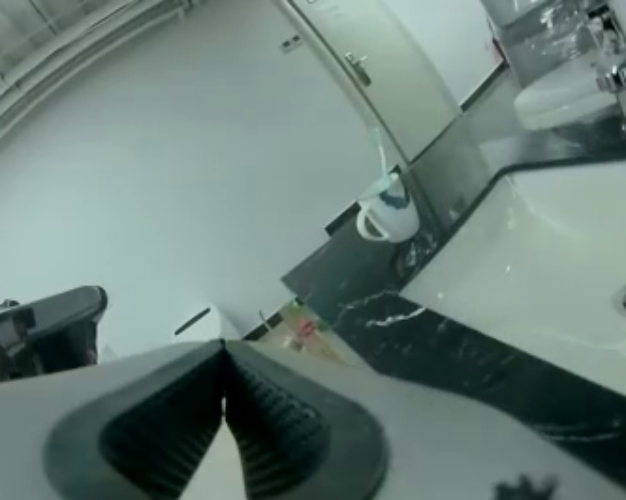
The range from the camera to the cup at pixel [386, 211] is 44 centimetres.
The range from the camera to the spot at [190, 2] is 161 centimetres.
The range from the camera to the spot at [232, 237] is 207 centimetres.
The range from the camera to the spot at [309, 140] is 221 centimetres.
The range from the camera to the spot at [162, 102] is 170 centimetres.
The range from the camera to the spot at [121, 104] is 158 centimetres.
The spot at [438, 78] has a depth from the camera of 270 centimetres.
